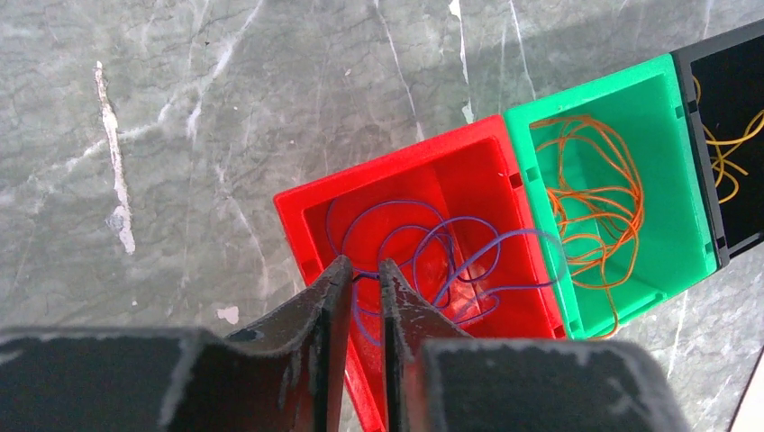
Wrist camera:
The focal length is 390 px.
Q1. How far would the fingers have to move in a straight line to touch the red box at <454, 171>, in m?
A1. 0.116 m.

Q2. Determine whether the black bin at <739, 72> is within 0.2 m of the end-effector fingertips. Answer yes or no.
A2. No.

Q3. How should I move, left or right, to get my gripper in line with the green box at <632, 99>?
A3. Right.

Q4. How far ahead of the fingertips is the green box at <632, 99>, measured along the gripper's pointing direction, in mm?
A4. 134 mm.

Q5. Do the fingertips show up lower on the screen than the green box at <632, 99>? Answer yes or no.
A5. Yes.

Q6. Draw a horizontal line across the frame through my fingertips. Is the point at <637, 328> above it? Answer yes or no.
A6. No.

